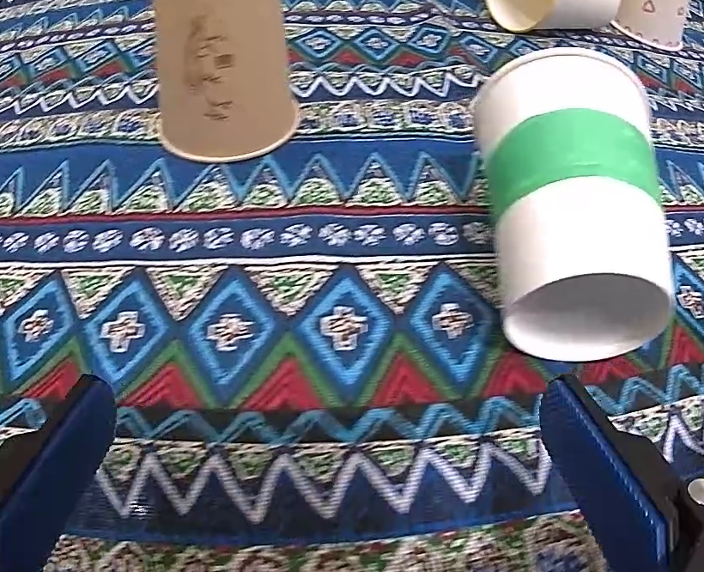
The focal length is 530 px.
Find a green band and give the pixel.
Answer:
(575,153)

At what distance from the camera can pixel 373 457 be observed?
140mm

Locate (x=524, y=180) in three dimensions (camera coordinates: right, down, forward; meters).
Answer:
(0.053, -0.032, 0.155)

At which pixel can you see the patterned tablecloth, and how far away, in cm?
[69, 274], 18.0 cm

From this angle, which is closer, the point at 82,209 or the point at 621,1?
the point at 82,209

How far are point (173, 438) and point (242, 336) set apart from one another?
0.143 ft

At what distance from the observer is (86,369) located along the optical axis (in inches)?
6.17

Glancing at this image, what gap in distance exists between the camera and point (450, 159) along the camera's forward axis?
23.6 cm

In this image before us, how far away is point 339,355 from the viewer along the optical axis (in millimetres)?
169

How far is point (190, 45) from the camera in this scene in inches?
7.35

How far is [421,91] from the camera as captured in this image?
27.5 centimetres

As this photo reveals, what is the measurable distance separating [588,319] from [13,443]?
155mm

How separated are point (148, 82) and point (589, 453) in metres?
0.279

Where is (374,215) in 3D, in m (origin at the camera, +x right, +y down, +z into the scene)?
(0.009, -0.028, 0.210)

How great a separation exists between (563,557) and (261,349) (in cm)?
11.2

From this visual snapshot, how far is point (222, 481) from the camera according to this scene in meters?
0.132

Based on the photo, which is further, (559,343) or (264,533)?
(559,343)

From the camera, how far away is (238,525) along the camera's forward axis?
12.7 centimetres

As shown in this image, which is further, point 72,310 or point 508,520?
point 72,310

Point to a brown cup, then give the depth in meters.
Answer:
[224,59], 0.192 meters
